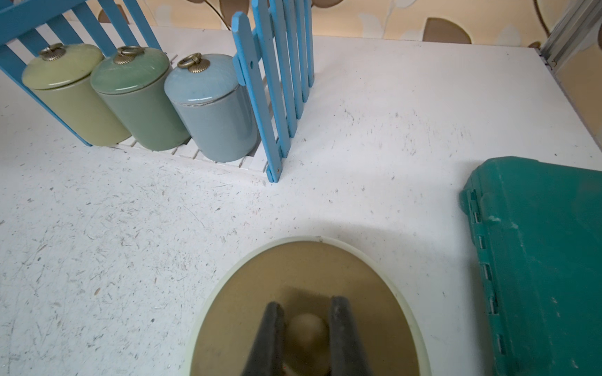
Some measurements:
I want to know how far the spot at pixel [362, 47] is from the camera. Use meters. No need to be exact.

~0.47 meters

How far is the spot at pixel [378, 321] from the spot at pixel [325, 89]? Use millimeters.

~356 millimeters

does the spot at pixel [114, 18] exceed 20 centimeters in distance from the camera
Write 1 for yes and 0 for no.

1

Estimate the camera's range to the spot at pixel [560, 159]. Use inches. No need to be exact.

~12 inches

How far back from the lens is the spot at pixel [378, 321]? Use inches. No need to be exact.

~4 inches

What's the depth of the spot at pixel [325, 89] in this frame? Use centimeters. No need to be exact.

~39 centimeters

